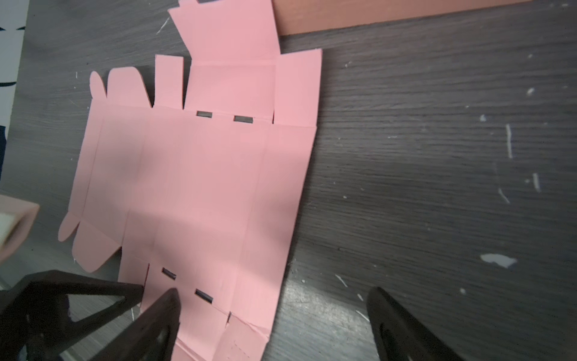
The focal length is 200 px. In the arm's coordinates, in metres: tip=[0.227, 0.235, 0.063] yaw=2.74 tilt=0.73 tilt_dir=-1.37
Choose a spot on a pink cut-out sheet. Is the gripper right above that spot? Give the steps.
Pink cut-out sheet: at (187, 188)
Spot straight below the gripper: (307, 268)
Gap right in the image ≈ -0.110 m
Gap up in the image ≈ 0.055 m
Image right, in the arm's axes = (cos(yaw), sin(yaw)) = (cos(2.74), sin(2.74)) = (-0.920, 0.391)
Image up, in the arm's axes = (-sin(yaw), cos(yaw)) = (-0.391, -0.920)
Move = gap right × image right + gap up × image up = -0.110 × (-0.920, 0.391) + 0.055 × (-0.391, -0.920) = (0.080, -0.094) m
Target = tip + move = (0.227, 0.235) + (0.080, -0.094) = (0.307, 0.141) m
Length of the move = √(0.080² + (-0.094)²) = 0.123 m
Lined up (within 0.02 m)? 0.123 ≥ 0.02, so no
